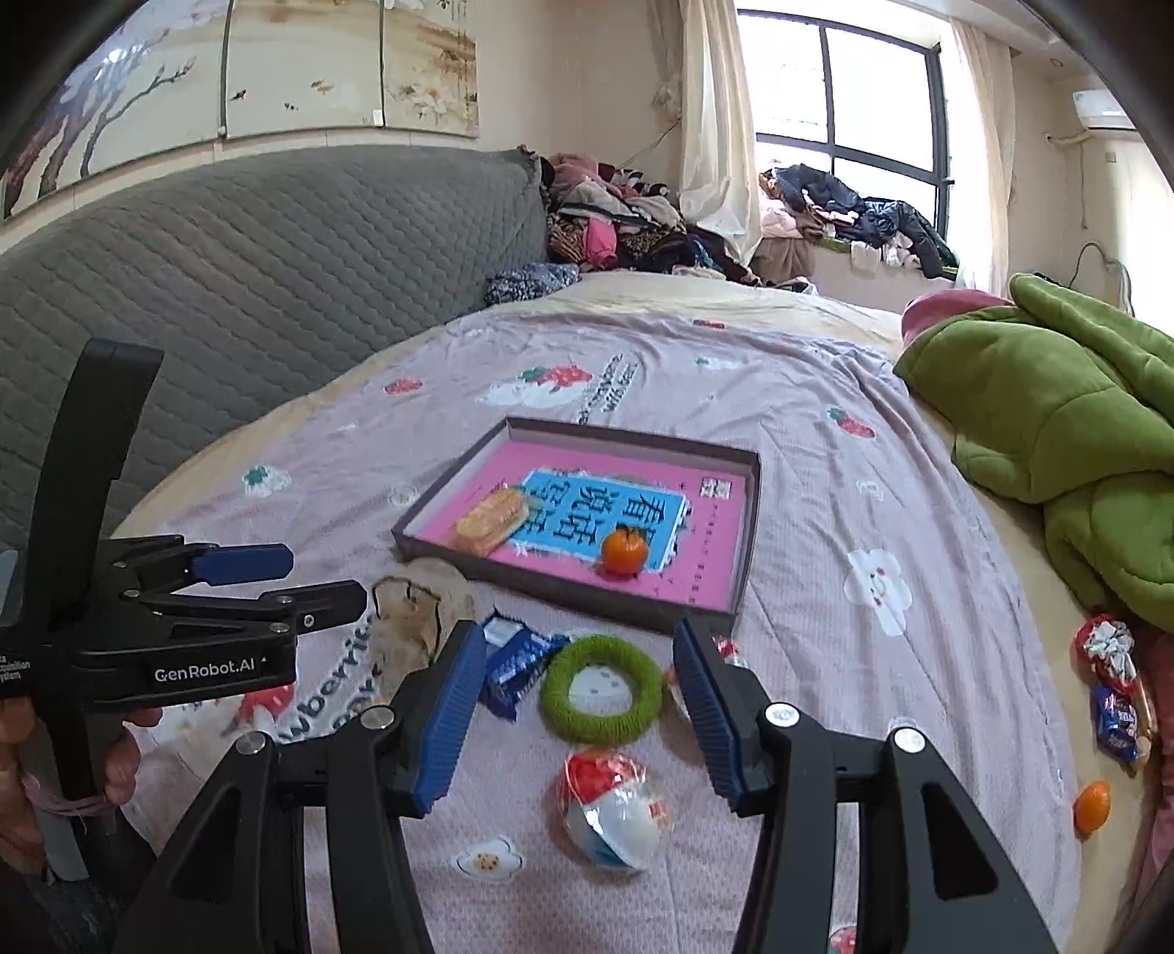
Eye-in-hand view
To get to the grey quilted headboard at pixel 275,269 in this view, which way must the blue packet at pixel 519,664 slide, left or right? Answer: left
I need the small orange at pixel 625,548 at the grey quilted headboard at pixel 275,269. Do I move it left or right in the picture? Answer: left
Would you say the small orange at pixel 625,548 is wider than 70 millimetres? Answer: No
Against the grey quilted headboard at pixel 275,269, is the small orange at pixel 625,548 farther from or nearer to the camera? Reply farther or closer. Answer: closer
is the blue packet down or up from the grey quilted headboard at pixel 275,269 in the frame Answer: down
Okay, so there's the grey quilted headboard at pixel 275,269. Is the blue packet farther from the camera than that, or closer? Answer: closer
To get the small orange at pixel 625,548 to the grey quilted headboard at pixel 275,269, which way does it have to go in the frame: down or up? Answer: up
